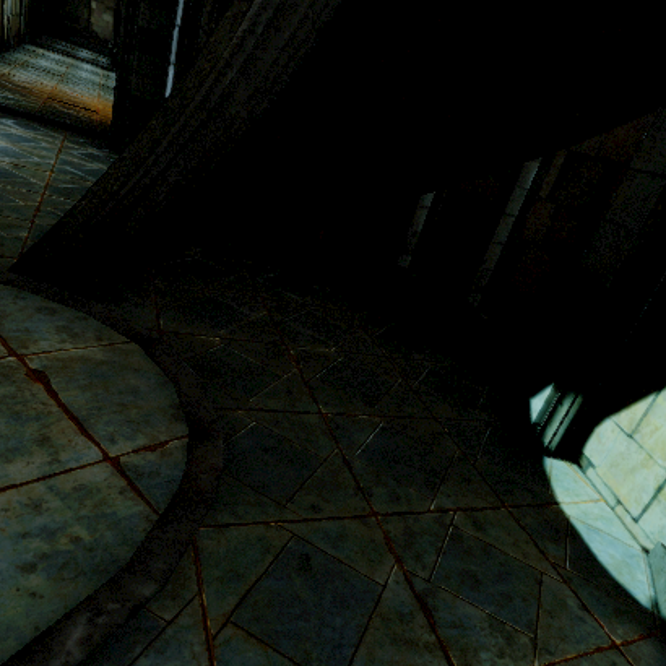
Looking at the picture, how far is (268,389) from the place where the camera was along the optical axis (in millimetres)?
3564

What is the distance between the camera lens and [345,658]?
6.24 feet

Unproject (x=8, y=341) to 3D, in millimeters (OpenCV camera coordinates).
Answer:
(-1860, 77, 3234)

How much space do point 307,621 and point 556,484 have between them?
223cm

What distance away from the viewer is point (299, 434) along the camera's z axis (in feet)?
10.4

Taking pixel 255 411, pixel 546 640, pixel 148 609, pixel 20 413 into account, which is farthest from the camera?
pixel 255 411

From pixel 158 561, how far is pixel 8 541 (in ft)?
1.77

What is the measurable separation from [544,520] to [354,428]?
134 centimetres

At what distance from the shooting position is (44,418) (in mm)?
2712

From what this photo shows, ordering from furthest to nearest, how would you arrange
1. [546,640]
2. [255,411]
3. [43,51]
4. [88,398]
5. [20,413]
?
1. [43,51]
2. [255,411]
3. [88,398]
4. [20,413]
5. [546,640]

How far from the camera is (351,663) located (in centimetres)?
189

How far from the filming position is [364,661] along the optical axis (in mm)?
1908

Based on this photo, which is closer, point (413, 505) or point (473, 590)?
point (473, 590)

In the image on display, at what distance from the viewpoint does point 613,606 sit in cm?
251

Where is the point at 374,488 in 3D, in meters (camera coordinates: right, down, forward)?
(0.25, 0.90, 2.89)

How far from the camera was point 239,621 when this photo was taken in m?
1.95

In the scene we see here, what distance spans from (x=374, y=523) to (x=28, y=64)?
17.2 meters

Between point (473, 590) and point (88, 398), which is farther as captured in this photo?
point (88, 398)

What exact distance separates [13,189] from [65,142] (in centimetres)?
298

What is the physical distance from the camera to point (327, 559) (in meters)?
2.33

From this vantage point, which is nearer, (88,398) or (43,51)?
(88,398)

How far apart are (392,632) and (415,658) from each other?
13 centimetres

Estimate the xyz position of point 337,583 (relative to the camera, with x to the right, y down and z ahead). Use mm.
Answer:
(24, 1118, 2217)
